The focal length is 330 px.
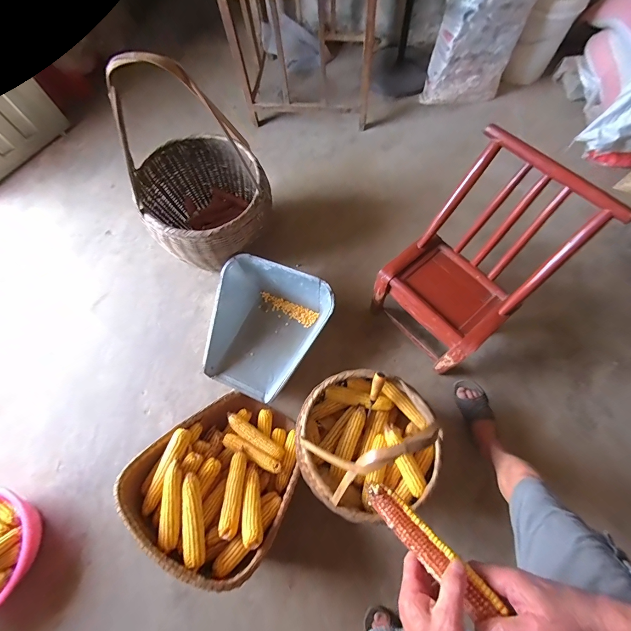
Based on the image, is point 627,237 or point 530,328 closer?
point 530,328

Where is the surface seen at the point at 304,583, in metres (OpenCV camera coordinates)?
(-0.035, 0.829, 1.011)

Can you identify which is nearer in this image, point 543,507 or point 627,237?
point 543,507

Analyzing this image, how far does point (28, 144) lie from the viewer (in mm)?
1681

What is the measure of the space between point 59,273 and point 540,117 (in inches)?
96.45

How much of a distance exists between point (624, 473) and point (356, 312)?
1037mm

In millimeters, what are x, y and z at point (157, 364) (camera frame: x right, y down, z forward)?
(-631, 197, 1300)

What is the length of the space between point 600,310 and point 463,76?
4.306ft

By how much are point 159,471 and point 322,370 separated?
60.9 centimetres

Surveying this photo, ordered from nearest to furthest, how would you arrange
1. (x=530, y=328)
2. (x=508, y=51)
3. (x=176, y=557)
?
(x=176, y=557), (x=530, y=328), (x=508, y=51)

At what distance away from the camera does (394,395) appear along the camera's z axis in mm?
993

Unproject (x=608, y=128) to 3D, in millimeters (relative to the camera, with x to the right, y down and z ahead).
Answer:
(1222, -779, 1361)

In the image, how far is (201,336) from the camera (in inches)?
51.71

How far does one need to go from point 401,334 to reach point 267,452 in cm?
66.3

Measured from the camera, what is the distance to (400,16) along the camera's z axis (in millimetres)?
1912

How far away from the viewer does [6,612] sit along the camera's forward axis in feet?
3.036

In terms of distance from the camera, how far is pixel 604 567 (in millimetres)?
465

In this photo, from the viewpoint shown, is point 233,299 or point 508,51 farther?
point 508,51

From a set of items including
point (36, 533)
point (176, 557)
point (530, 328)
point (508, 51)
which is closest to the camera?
point (176, 557)

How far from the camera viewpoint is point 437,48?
164.4 centimetres

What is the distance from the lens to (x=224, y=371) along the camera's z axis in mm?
1187

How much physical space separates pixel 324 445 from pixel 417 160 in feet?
4.798

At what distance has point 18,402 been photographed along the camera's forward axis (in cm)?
128.8
